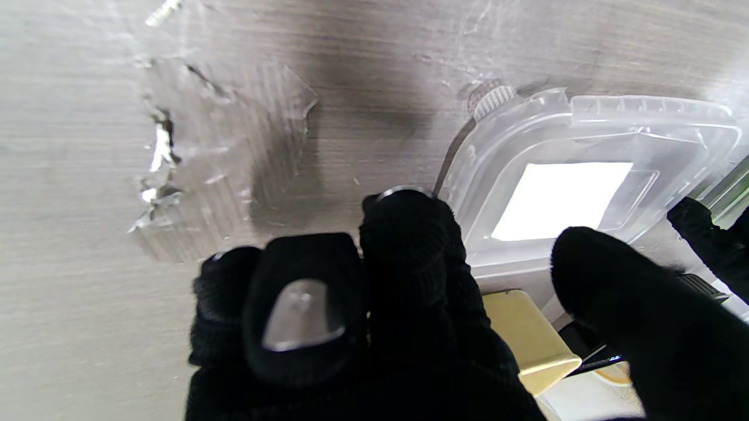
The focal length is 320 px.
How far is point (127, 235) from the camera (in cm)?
11.4
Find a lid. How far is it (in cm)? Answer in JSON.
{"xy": [588, 161], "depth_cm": 16.4}
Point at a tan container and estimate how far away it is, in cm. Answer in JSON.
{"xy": [547, 360], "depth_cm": 20.5}
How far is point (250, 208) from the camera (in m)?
0.122
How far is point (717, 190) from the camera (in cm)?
23.0
